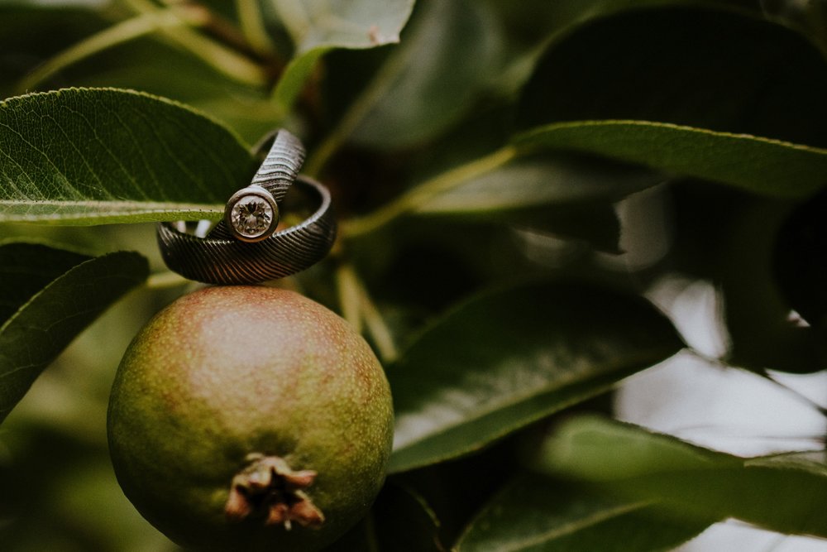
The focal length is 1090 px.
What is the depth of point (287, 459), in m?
0.12
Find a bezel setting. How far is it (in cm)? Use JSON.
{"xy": [251, 213], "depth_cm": 13.0}
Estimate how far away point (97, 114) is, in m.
0.13
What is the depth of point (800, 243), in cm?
16.1
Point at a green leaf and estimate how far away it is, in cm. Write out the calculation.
Position in the image: (517, 364)
Endpoints: (395, 411), (653, 309)
Size in pixels = √((653 − 395)² + (411 − 309)²) = 277 px
Real size ≈ 4.0 cm
Depth = focal length × real size / size in pixels = 1090 × 4.0 / 277 = 15.7 cm
